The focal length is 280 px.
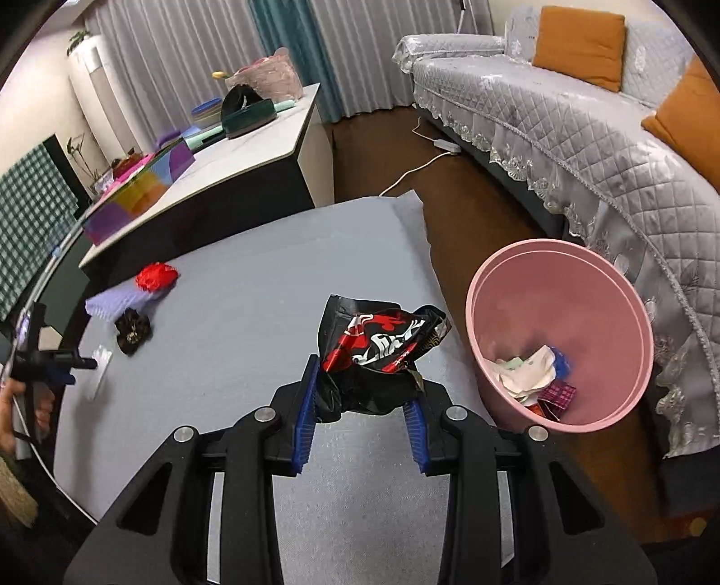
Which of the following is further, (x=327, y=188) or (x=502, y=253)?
(x=327, y=188)

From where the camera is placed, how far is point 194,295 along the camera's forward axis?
342mm

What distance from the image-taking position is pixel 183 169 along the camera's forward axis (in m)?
0.483

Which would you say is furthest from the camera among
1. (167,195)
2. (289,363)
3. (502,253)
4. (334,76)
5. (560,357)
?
(334,76)

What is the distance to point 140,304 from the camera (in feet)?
1.059

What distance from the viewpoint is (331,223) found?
1.196 feet

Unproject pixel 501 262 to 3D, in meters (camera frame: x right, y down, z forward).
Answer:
(0.175, -0.037, 0.312)

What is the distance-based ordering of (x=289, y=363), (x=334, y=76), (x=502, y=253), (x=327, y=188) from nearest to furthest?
(x=289, y=363) < (x=502, y=253) < (x=327, y=188) < (x=334, y=76)

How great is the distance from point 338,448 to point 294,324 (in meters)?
0.130

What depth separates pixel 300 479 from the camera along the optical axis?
0.567ft

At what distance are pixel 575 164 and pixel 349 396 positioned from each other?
1.959 feet

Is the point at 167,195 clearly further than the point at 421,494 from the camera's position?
Yes

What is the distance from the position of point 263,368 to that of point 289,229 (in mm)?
209

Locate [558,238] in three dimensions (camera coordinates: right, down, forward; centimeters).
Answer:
(50.0, -13.8, 56.2)

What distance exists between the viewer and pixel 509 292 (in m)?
0.345

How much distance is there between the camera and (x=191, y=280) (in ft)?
1.206

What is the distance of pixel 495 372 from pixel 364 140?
4.675 feet

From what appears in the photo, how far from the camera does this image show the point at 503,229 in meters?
0.722

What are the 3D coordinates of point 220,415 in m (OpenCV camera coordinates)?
(-0.132, 0.116, 0.220)

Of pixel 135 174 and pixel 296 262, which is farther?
pixel 135 174

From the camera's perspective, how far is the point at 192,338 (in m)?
0.291

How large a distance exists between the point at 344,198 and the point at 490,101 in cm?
63.0

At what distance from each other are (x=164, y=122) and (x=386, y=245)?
7.977ft
